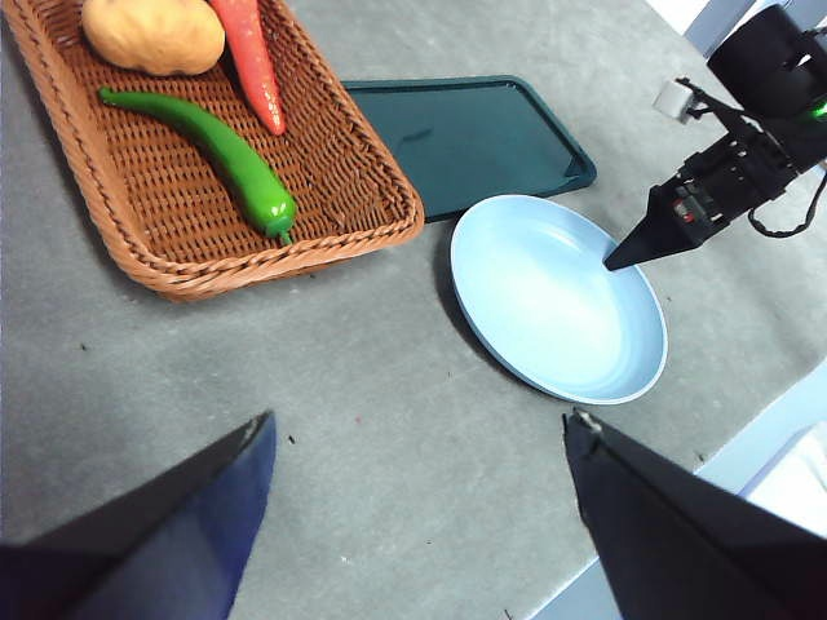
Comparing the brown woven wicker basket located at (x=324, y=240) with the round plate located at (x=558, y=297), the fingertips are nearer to the brown woven wicker basket.
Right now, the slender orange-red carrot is 39 cm from the gripper tips.
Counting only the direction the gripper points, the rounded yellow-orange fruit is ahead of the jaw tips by 32 cm.
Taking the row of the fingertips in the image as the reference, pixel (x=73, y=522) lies below it.
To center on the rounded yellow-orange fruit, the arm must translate left.
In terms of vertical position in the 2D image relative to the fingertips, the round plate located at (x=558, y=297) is further up.
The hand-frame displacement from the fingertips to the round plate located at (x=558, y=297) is 11 cm to the right, 9 cm down and 35 cm forward.
